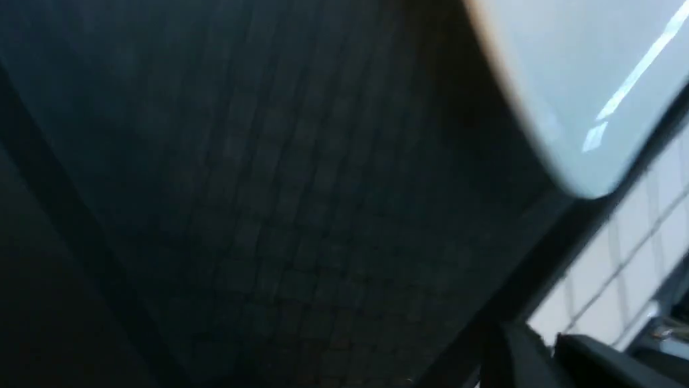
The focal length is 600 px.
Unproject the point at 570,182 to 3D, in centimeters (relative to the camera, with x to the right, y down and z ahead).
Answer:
(8.0, -0.4, 21.8)

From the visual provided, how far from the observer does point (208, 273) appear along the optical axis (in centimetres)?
14.6

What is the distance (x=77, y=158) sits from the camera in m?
0.12

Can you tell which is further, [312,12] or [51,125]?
[312,12]

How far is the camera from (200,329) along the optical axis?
0.15 metres

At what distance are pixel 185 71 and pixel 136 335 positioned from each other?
61mm

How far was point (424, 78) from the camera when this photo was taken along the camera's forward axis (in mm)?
193

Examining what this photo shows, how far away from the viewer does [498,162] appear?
225 mm

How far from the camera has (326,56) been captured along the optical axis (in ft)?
0.55

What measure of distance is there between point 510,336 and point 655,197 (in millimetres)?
257

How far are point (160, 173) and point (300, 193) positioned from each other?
0.04m

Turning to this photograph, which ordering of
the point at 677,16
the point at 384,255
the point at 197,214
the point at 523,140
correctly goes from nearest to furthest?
1. the point at 197,214
2. the point at 384,255
3. the point at 523,140
4. the point at 677,16

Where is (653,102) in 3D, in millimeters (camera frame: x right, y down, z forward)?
(133, -39, 268)

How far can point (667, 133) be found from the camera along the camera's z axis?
0.30 m

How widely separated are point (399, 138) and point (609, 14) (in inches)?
5.49

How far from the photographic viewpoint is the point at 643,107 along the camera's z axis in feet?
0.87

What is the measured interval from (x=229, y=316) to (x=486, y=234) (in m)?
0.11

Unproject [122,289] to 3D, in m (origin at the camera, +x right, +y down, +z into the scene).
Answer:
(-0.049, 0.021, 0.132)

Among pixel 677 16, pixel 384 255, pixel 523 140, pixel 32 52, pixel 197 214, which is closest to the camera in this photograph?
pixel 32 52

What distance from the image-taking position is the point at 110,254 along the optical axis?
0.426 feet

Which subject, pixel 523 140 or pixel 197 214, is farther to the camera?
pixel 523 140

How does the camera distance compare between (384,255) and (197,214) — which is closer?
(197,214)

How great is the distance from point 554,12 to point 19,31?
0.640ft
